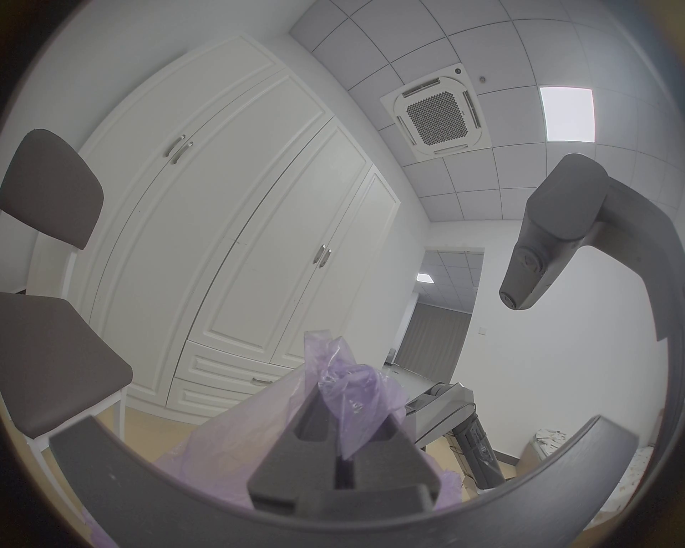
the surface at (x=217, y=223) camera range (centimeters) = 61
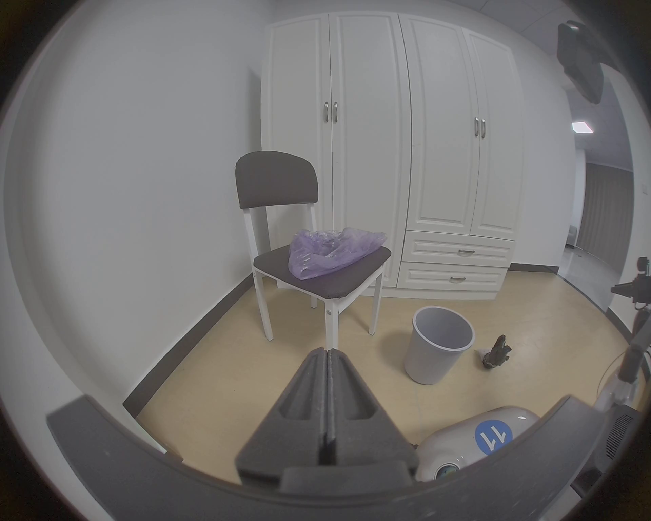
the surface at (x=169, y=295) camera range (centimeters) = 58
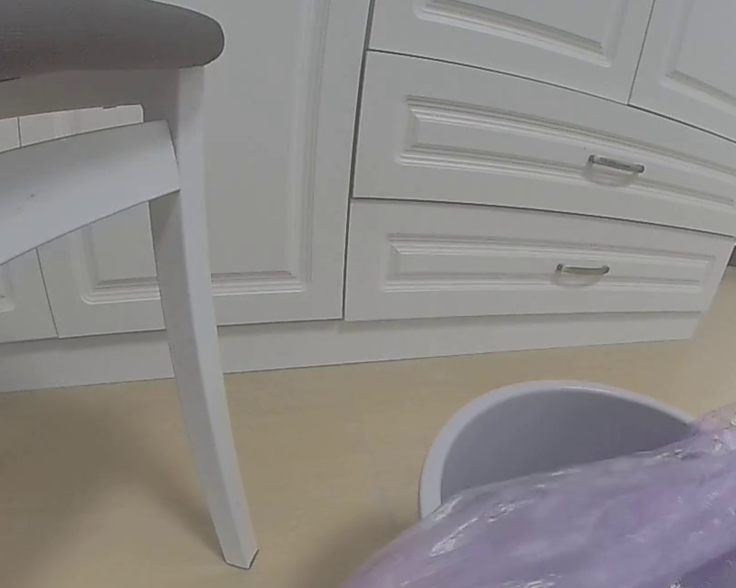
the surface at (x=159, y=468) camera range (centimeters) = 52
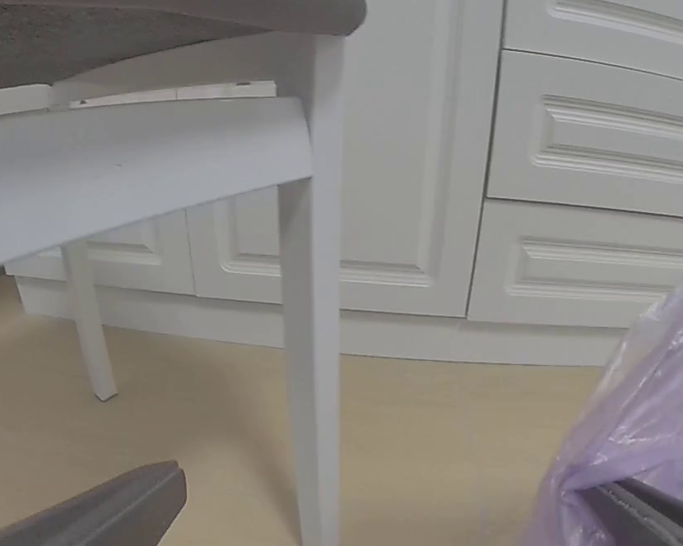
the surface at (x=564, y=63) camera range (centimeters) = 43
